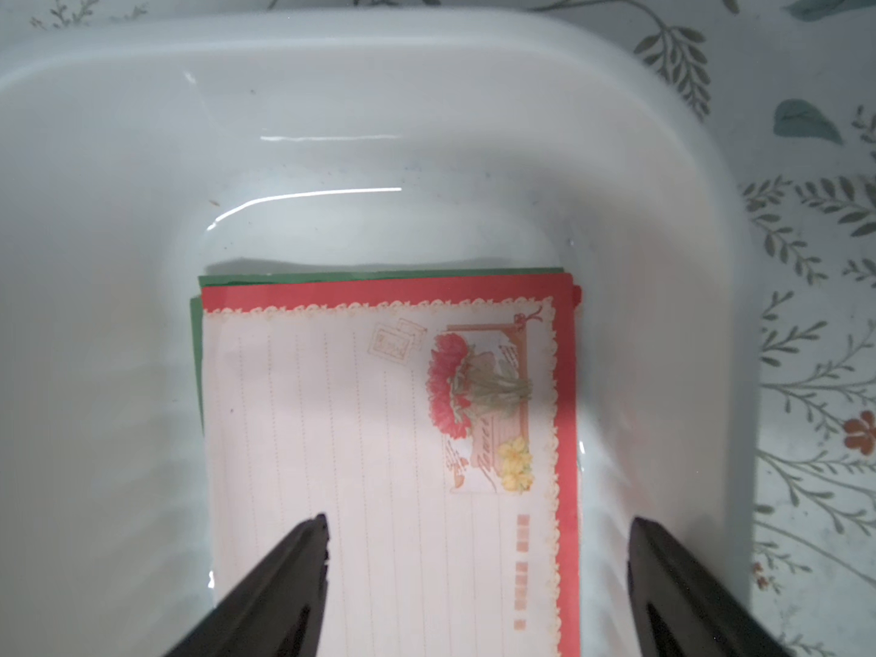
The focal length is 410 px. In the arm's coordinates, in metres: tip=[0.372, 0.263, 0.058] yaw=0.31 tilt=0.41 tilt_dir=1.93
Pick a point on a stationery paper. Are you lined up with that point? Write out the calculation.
Stationery paper: pixel (388, 395)
Spot straight below the gripper: (488, 467)
Error right in the picture ≈ -0.033 m
Error up in the picture ≈ 0.022 m
Picture right, in the arm's axes = (cos(yaw), sin(yaw)) = (cos(0.31), sin(0.31)) = (0.952, 0.305)
Picture up, in the arm's axes = (-sin(yaw), cos(yaw)) = (-0.305, 0.952)
Move = error right * picture right + error up * picture up = -0.033 * (0.952, 0.305) + 0.022 * (-0.305, 0.952) = (-0.038, 0.011) m
Target = tip + move = (0.372, 0.263) + (-0.038, 0.011) = (0.334, 0.274) m
Length of the move = sqrt((-0.038)^2 + 0.011^2) = 0.040 m
Lined up (within 0.02 m)? 0.040 >= 0.02, so no
